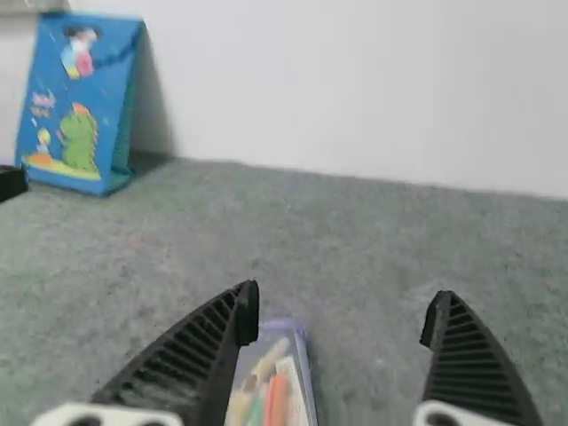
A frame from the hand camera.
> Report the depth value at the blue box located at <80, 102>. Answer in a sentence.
From where the picture was taken, the blue box located at <80, 102> is about 57.7 cm away.
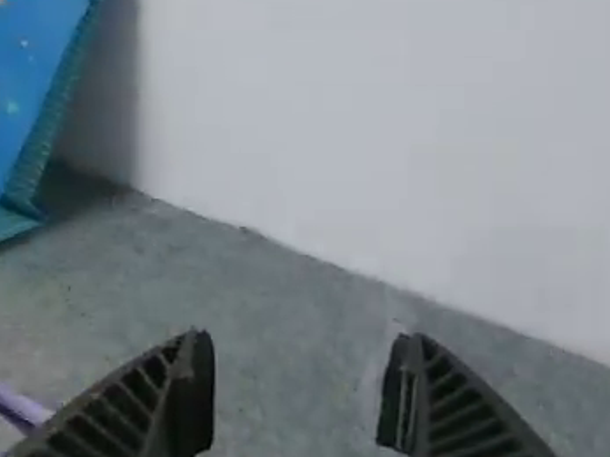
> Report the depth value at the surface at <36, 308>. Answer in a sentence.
From where the picture was taken, the surface at <36, 308> is about 49.3 cm away.
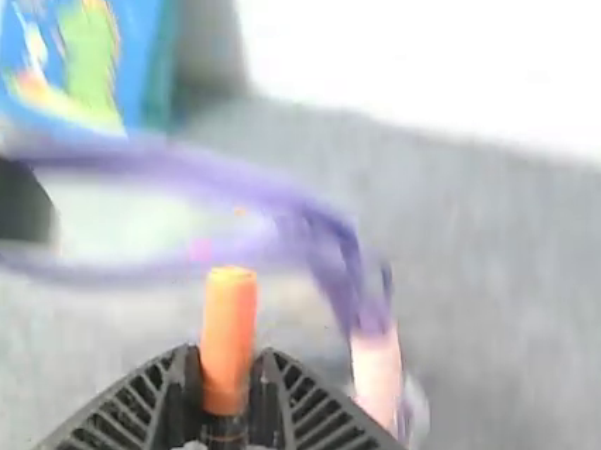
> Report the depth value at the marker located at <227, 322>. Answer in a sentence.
From where the picture was taken, the marker located at <227, 322> is about 12.0 cm away.
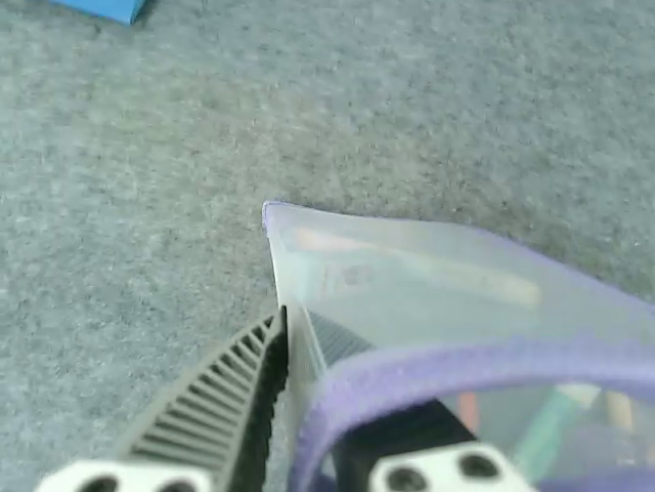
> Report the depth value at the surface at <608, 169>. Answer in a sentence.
From where the picture was taken, the surface at <608, 169> is about 30.6 cm away.
